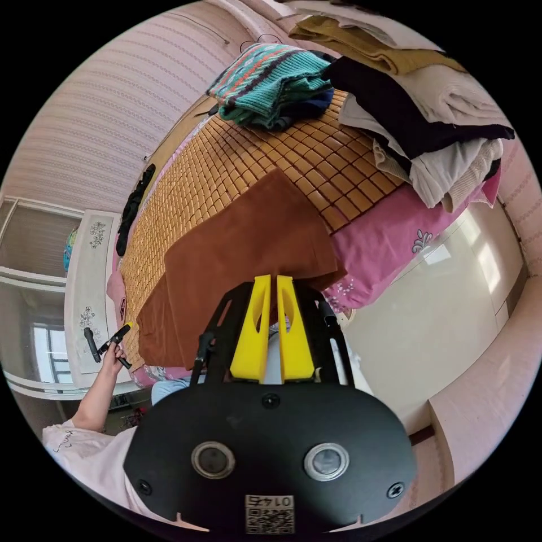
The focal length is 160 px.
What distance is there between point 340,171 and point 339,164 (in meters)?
0.013

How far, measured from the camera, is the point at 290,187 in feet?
0.667

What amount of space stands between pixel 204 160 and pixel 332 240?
1.413 feet

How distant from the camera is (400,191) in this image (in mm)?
139

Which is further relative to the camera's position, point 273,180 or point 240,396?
point 273,180

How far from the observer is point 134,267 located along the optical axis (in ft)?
1.959

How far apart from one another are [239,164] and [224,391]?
0.359 metres

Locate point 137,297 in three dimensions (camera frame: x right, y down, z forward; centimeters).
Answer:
(-57.0, 9.7, 54.1)

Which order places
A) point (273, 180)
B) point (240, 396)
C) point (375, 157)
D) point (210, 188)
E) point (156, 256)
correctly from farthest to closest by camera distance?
1. point (156, 256)
2. point (210, 188)
3. point (273, 180)
4. point (375, 157)
5. point (240, 396)

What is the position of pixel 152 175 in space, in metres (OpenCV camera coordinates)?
(-0.711, -0.607, 0.692)

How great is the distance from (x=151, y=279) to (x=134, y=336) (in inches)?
16.51

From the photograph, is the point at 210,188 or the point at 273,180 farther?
the point at 210,188

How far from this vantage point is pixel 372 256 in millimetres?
163

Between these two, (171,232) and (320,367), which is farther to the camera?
(171,232)

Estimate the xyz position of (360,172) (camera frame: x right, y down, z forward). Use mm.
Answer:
(120, -135, 163)

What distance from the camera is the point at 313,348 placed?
0.067 m

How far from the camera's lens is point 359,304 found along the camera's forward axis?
0.204m

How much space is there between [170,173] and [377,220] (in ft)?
2.432

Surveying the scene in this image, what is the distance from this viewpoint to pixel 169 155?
0.591m

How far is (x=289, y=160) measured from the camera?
22.0 centimetres

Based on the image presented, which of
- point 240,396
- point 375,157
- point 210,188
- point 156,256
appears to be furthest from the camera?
point 156,256

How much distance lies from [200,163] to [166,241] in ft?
0.840

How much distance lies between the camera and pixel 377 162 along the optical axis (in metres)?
0.142
